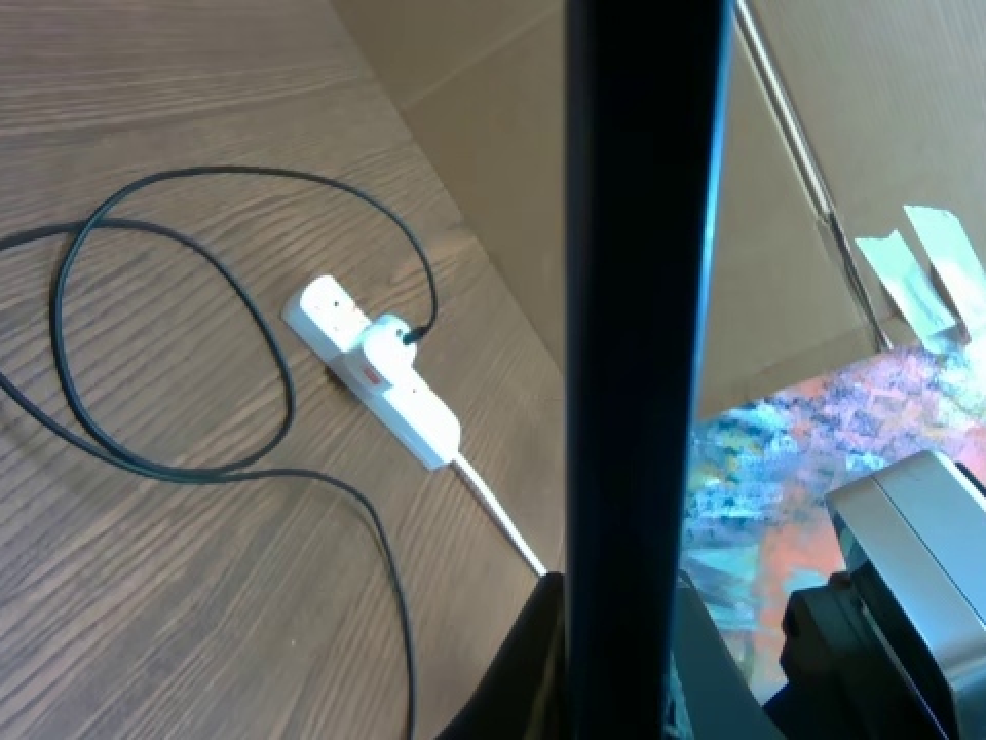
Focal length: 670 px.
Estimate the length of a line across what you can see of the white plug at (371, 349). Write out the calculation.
Real size ≈ 20.2 cm
Edges: (309, 285), (459, 440)
Apparent size = √((459 − 309)² + (440 − 285)²) = 216 px
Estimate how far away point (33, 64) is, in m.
0.437
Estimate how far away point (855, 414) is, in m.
1.026
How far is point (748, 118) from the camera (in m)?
0.838
